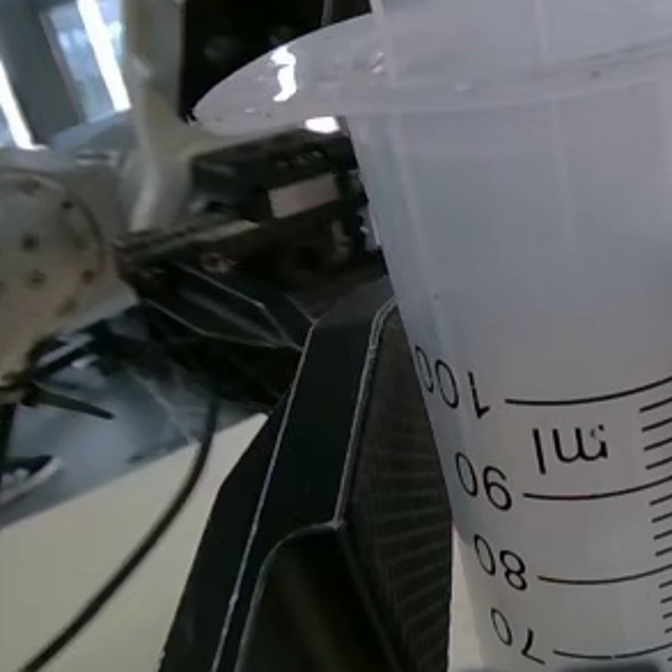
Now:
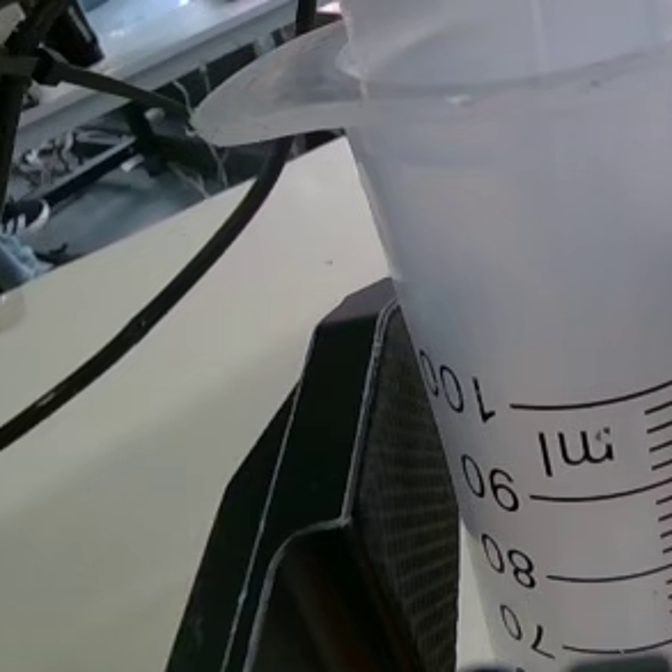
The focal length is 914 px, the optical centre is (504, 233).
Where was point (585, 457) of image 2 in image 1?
moved
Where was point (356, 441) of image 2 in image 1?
on the gripper
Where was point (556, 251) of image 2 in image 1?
moved
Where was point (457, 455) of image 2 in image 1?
on the gripper
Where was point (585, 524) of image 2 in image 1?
moved
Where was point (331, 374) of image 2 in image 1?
on the gripper
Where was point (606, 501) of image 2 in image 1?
moved
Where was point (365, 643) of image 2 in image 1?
on the gripper
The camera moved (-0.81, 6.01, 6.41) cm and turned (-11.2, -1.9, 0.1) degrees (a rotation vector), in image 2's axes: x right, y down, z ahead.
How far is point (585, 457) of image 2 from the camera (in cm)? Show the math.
Same point in image 1: it moved, so can't triangulate
Depth by eye ≈ 7.8 cm
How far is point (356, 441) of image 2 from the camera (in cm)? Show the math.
Same point in image 1: it moves with the camera, so can't triangulate
Depth by eye ≈ 6.8 cm
